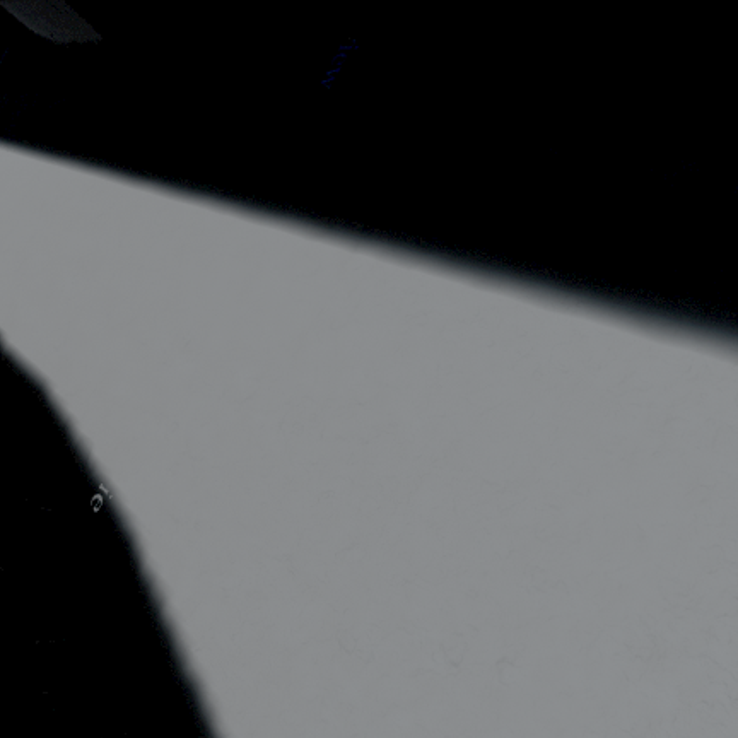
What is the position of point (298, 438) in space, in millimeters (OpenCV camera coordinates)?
(-284, 278, 2188)

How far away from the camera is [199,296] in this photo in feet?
9.16

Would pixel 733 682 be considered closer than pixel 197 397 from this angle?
Yes

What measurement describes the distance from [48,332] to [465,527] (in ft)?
9.85

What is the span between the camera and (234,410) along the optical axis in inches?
94.3

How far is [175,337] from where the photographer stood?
2.78 meters

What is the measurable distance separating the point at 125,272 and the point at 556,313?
2529mm

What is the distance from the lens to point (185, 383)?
262 centimetres

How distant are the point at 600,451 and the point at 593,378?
23cm

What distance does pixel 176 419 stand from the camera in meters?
2.58

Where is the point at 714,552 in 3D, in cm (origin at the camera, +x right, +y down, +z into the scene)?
(88, 47, 140)

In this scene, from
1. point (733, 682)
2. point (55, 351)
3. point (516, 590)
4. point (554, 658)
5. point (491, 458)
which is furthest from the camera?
point (55, 351)

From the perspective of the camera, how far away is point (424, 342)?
2.04 metres

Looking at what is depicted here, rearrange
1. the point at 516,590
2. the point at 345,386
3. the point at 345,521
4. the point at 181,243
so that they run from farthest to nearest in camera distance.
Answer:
the point at 181,243
the point at 345,386
the point at 345,521
the point at 516,590

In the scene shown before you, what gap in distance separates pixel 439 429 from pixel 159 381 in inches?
61.2

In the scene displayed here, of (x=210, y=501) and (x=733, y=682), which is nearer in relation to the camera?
(x=733, y=682)

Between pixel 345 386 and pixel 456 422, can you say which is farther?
pixel 345 386

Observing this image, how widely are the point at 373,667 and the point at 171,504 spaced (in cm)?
115

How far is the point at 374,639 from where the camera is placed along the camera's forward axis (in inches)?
69.0

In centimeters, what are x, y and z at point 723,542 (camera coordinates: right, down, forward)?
(90, 44, 139)

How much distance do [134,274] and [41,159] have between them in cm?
217

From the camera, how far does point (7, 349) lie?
3.65m

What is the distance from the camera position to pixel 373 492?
1936mm
